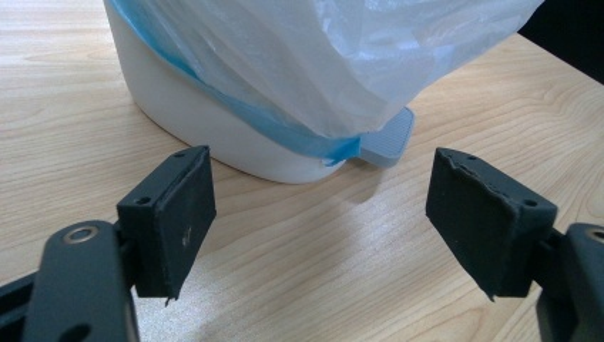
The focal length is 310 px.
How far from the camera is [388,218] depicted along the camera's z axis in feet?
0.70

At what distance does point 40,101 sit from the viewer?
0.20m

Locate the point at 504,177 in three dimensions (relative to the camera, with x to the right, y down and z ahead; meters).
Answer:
(0.056, 0.002, 0.085)

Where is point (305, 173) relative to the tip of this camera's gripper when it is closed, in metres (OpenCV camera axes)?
(-0.008, -0.001, 0.086)

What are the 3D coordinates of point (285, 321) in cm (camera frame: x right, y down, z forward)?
(-0.8, 7.6, 15.6)

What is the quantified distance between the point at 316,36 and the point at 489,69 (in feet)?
1.39

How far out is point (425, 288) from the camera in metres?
0.18

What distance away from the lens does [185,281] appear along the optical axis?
157 mm

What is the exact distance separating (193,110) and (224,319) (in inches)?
4.43

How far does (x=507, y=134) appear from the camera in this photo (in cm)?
32.0

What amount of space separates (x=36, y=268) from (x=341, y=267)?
153 millimetres

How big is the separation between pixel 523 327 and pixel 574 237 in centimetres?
15.8

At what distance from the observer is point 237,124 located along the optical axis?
170mm

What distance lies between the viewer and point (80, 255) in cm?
6.3

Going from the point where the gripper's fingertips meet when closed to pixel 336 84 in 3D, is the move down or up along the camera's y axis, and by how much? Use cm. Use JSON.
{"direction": "up", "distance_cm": 3.3}

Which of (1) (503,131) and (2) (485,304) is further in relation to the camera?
(1) (503,131)

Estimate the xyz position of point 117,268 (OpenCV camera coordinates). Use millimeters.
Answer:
(-36, 19, 60)

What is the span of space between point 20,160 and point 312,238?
0.17 metres

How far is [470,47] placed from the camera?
127 millimetres

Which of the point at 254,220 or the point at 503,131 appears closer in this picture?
the point at 254,220

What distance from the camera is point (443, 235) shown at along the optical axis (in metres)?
0.10

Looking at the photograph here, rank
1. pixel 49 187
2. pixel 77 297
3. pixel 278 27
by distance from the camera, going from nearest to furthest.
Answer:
pixel 77 297 < pixel 278 27 < pixel 49 187

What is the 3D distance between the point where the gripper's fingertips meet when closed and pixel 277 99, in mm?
43

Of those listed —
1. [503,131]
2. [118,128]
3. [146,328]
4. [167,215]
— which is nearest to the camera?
[167,215]

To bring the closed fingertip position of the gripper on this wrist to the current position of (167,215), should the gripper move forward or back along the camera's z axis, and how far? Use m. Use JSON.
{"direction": "back", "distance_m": 0.037}

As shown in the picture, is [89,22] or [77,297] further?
[89,22]

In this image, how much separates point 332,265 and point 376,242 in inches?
1.40
